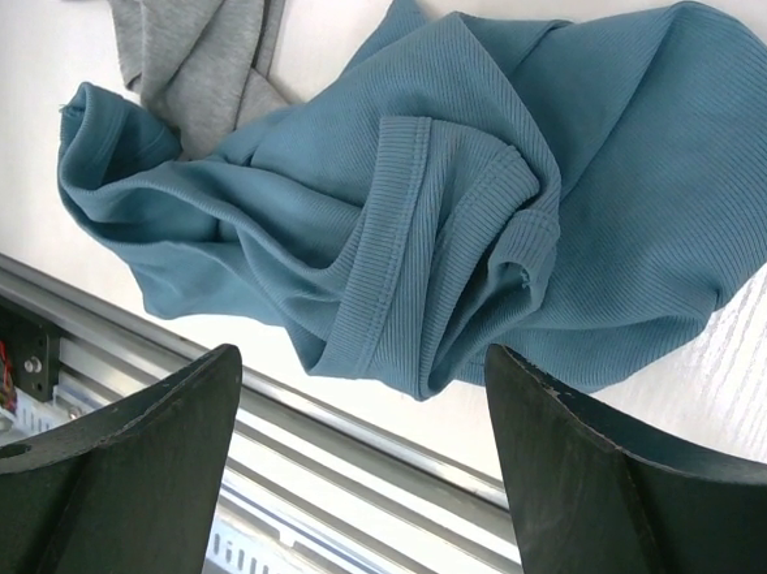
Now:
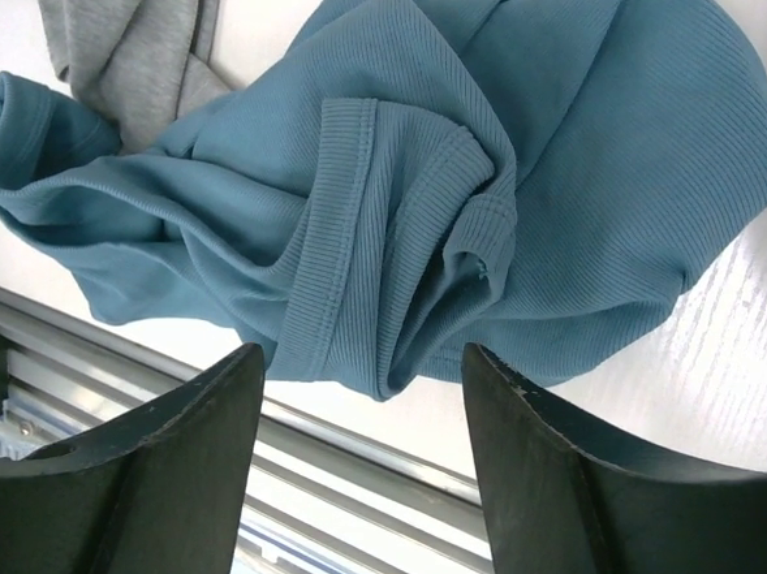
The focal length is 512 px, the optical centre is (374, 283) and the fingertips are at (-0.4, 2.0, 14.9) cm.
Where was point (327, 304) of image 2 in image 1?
[377, 306]
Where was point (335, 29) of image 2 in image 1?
[393, 51]
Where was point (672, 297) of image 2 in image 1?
[706, 313]
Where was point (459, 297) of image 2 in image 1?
[499, 305]
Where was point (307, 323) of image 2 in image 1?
[358, 323]
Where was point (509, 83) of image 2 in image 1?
[555, 106]
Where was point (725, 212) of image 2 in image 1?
[761, 235]
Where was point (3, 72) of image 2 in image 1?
[85, 82]
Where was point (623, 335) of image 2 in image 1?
[656, 348]
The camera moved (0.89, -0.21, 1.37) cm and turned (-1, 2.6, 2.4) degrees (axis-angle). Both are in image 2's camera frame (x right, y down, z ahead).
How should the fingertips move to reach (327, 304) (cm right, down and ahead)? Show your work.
Match in image 1: (377, 306)
Lens distortion: small
Corrected for the turn = (377, 306) rotated by (1, -2.6, -2.4) degrees = (355, 297)
Parallax in x = 355 − 327 = 28 px
Pixels from centre = 355 − 374 = -19 px
Depth = (focal length × move right − pixels from centre × move ahead) / parallax = (512 × 0.89 − (-19) × 1.37) / 28 = (455.68 − (-26.03)) / 28 = 481.71 / 28 = 17.2 cm
Right of the camera = (x − centre x) × depth / focal length = (327 − 374) × 17.2 / 512 = -1.6 cm
Down from the camera = (y − centre y) × depth / focal length = (304 − 283) × 17.2 / 512 = 0.7 cm
From the fingertips = (right, down, depth) − fingertips = (-1.6, 0.7, 17.2) − (-0.4, 2.0, 14.9) = (-1.2, -1.3, 2.3) cm
Would the fingertips close on that exact spot? no
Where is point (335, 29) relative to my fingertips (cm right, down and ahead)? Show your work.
Match in image 1: (393, 51)
Lens distortion: small
Corrected for the turn = (393, 51) rotated by (1, -2.6, -2.4) degrees = (360, 40)
Parallax in x = 360 − 335 = 25 px
Pixels from centre = 360 − 374 = -14 px
Depth = (focal length × move right − pixels from centre × move ahead) / parallax = (512 × 0.89 − (-14) × 1.37) / 25 = (455.68 − (-19.18)) / 25 = 474.86 / 25 = 19.0 cm
Right of the camera = (x − centre x) × depth / focal length = (335 − 374) × 19.0 / 512 = -1.4 cm
Down from the camera = (y − centre y) × depth / focal length = (29 − 283) × 19.0 / 512 = -9.4 cm
From the fingertips = (right, down, depth) − fingertips = (-1.4, -9.4, 19.0) − (-0.4, 2.0, 14.9) = (-1.0, -11.4, 4.1) cm
Would the fingertips close on that exact spot? no
